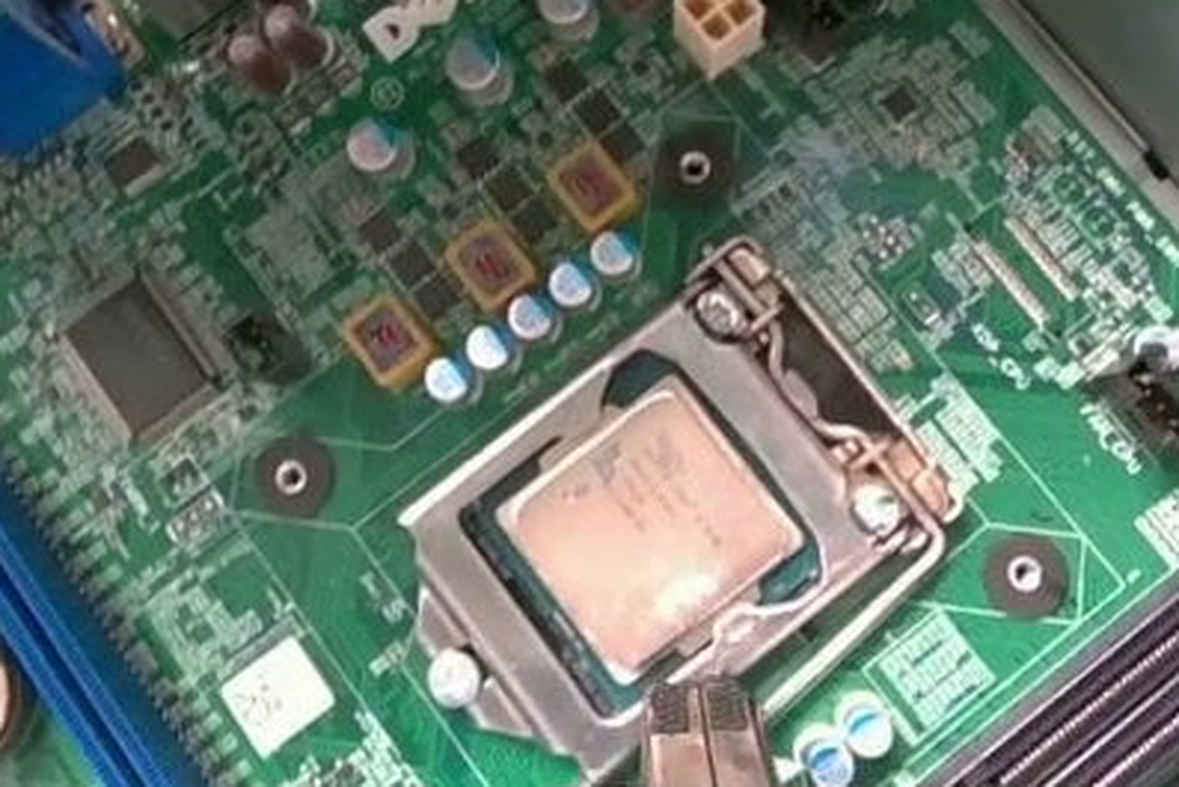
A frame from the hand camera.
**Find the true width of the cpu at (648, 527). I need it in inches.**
around 1.3 inches

